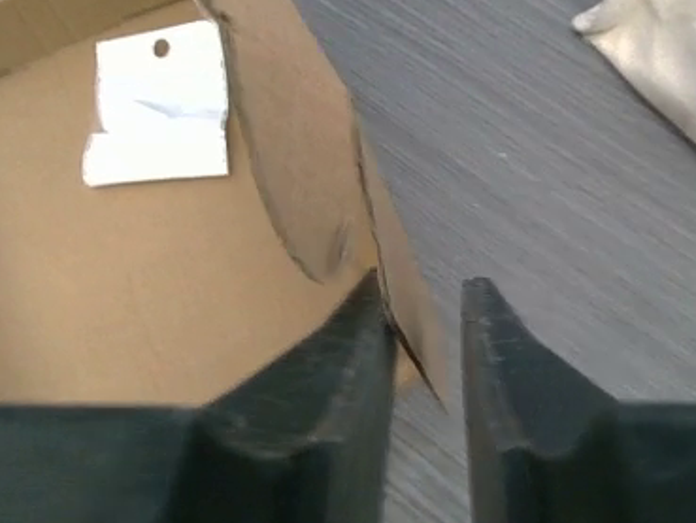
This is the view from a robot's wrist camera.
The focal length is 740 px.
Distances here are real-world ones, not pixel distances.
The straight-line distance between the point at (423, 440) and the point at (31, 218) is 16.8 centimetres.
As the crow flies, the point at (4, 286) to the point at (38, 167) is 4.9 centimetres.
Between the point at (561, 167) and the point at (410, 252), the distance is 7.2 centimetres.
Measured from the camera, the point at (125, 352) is 27.0 centimetres away.
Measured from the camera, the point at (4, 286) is 28.2 centimetres away.
